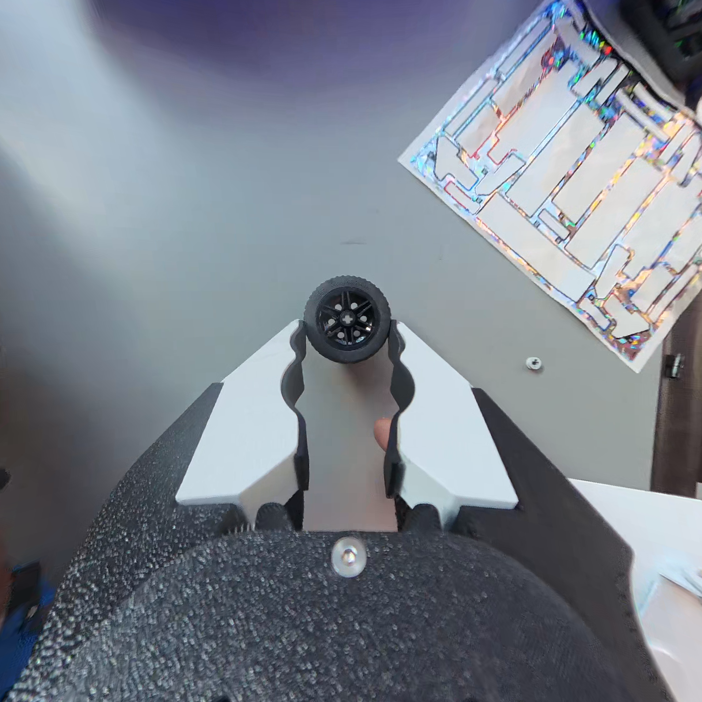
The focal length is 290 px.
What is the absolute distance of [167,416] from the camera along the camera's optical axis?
0.538 ft

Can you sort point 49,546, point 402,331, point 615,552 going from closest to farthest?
point 402,331 → point 49,546 → point 615,552

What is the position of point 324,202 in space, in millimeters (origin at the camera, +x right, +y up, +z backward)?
(-16, 89, -177)

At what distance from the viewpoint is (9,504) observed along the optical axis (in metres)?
0.155

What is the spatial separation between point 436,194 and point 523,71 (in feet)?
0.332

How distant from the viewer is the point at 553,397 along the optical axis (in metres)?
0.184

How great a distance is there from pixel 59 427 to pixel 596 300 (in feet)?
1.059

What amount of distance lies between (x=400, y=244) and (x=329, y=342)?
8.3cm

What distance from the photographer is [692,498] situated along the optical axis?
7.38 inches

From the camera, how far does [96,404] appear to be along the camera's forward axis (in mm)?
161

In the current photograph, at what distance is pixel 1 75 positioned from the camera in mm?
163

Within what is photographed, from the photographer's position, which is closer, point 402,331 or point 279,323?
point 402,331

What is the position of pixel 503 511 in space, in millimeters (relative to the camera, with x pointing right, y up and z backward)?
(31, -33, -60)

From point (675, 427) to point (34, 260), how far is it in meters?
0.395

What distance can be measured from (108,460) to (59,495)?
29 mm

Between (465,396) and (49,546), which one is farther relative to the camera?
(49,546)

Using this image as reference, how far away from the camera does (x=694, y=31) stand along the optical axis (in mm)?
177

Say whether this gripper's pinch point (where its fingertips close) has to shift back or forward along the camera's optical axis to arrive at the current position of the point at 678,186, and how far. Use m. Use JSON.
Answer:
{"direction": "forward", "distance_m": 0.042}

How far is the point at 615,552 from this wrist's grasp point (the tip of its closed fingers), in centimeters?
20.9

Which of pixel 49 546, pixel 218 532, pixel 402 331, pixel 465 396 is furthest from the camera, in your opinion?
pixel 49 546

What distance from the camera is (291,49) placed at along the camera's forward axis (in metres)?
0.178

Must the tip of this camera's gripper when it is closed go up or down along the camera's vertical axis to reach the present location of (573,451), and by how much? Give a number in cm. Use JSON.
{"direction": "down", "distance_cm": 7.7}

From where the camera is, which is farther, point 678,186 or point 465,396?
point 678,186

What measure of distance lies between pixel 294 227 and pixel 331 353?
0.085 metres

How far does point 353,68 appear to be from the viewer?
0.594 ft

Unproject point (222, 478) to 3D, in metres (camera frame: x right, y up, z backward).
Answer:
(-0.029, -0.028, -0.066)

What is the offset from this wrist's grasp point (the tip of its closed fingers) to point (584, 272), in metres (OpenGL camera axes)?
(0.149, 0.036, -0.035)
